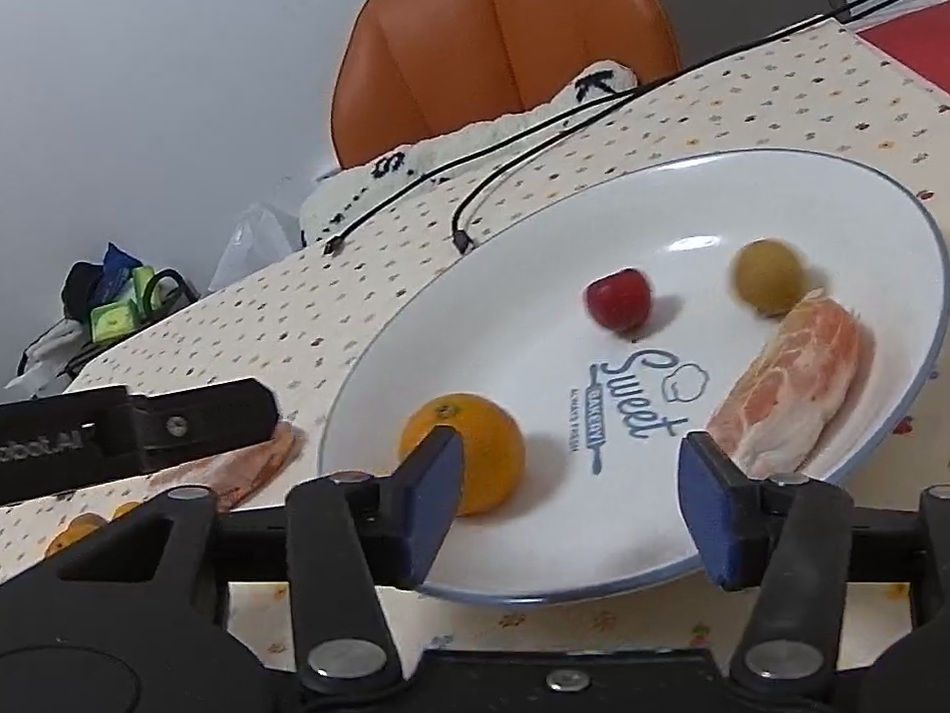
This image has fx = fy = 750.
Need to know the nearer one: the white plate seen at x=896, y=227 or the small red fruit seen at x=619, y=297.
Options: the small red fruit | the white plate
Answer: the white plate
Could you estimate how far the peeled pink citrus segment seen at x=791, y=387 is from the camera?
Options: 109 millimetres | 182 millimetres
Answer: 182 millimetres
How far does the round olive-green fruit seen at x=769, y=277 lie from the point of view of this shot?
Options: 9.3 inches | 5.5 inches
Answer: 9.3 inches
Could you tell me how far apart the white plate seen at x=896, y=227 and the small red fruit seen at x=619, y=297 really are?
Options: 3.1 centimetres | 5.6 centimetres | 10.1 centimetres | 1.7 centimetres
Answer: 10.1 centimetres
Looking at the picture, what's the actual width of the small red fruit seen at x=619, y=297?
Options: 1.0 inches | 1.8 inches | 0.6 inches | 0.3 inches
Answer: 1.0 inches
